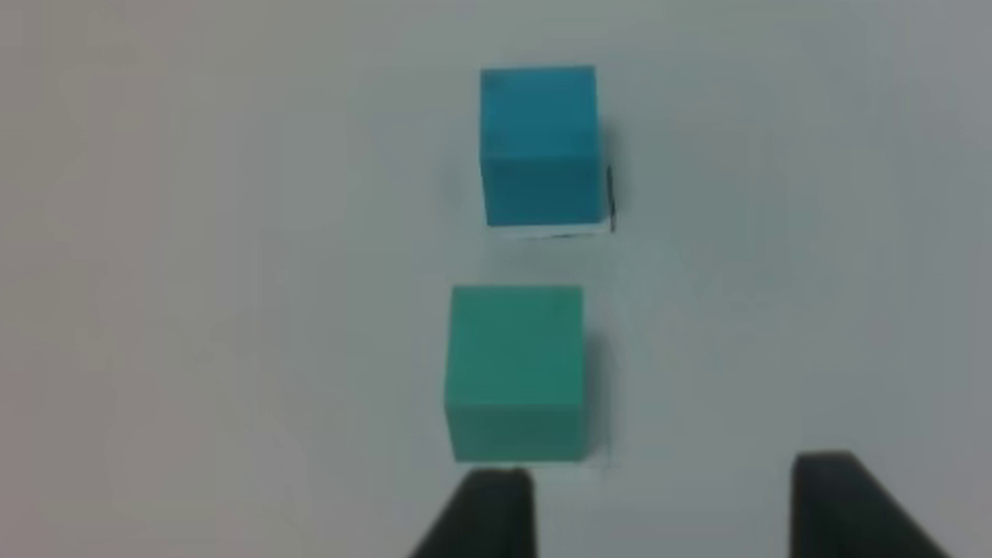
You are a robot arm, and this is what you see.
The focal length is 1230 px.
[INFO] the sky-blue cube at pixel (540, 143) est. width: 4.1 cm.
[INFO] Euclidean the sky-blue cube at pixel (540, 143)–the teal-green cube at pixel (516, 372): 8.6 cm.
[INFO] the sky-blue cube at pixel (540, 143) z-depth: 41.0 cm.
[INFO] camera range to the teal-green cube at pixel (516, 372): 36.1 cm.
